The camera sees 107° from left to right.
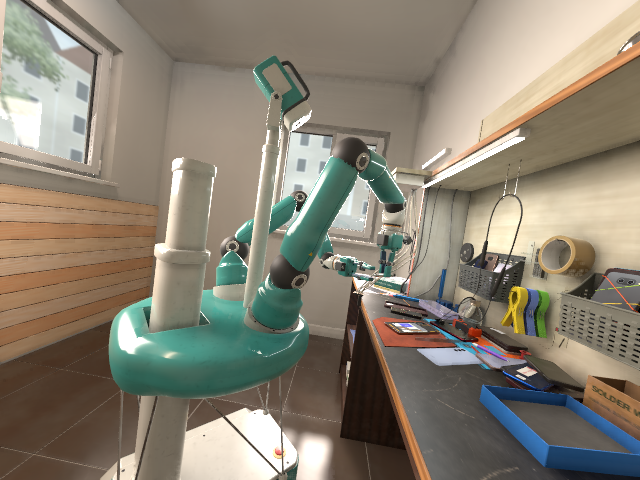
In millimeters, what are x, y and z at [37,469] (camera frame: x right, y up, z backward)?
(-1062, -862, -898)

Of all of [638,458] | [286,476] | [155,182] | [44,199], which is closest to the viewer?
[638,458]

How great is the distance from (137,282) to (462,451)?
2788 mm

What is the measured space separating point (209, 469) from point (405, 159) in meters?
2.423

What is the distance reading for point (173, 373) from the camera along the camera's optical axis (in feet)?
1.553

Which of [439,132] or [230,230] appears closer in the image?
[439,132]

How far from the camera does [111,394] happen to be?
129.4 cm

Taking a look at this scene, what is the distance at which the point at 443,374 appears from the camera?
52.9 centimetres

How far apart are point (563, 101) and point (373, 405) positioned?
4.412 ft

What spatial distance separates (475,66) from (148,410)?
79.35 inches

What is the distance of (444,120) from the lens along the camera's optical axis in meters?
1.645

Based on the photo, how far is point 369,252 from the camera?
91.35 inches

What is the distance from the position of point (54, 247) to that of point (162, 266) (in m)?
1.695

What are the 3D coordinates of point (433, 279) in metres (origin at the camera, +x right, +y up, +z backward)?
(0.556, -0.193, -1.171)

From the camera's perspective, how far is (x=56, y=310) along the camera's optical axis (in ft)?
5.407

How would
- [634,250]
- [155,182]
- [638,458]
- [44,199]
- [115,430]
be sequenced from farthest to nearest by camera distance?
[155,182], [44,199], [115,430], [634,250], [638,458]

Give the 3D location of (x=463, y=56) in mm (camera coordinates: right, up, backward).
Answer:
(892, 1141, -1487)

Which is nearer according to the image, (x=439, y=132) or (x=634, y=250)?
(x=634, y=250)

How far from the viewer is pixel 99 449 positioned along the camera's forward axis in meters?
1.001

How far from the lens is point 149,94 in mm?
2160

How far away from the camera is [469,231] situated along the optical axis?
110.4 centimetres

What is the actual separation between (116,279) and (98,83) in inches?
60.87
